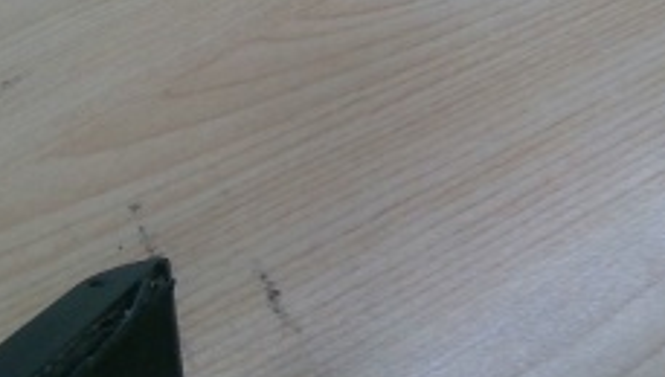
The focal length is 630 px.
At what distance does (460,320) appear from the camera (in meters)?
0.122

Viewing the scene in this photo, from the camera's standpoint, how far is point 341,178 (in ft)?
0.471

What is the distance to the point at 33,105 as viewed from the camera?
0.571ft

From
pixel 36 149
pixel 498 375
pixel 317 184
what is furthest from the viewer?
pixel 36 149

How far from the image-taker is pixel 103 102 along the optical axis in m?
0.169

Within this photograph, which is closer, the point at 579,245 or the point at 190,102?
the point at 579,245

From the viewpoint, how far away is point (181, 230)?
14.7 centimetres

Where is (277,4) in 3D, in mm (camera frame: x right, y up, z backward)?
(-14, 48, -172)

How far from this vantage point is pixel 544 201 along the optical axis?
0.130m

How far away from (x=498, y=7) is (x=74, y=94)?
0.110m

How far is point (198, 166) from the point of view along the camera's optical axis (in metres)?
0.154

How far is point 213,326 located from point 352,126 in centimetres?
5.5

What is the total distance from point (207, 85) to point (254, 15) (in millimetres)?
23

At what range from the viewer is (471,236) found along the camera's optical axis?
0.427ft

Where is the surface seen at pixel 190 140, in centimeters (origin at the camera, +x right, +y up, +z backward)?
(-3.4, 1.1, -15.8)

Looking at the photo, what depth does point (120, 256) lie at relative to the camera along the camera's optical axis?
0.147m

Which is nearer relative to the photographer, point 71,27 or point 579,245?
point 579,245

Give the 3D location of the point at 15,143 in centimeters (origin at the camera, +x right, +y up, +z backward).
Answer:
(-7.9, 1.1, -16.9)

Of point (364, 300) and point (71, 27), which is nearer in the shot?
point (364, 300)

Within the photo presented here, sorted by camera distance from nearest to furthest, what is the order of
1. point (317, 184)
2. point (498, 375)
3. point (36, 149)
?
point (498, 375) → point (317, 184) → point (36, 149)

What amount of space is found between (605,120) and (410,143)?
0.142 feet

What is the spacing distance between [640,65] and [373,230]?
0.235 feet

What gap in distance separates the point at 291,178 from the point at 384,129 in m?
0.024
